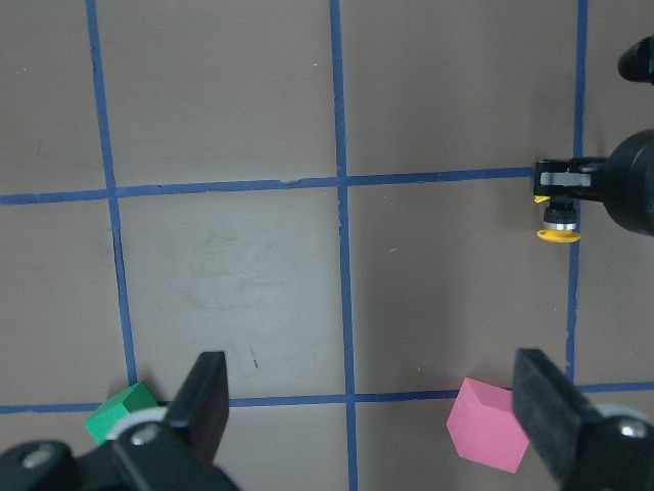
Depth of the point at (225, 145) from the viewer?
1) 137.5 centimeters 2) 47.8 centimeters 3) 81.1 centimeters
2
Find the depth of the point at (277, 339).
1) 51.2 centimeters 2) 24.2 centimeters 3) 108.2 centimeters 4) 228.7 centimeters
1
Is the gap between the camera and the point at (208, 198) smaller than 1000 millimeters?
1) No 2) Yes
2
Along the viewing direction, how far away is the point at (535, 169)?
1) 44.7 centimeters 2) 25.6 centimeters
1
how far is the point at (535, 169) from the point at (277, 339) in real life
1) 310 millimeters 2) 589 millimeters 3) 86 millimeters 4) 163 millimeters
1
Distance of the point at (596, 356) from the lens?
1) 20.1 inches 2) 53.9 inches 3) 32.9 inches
1
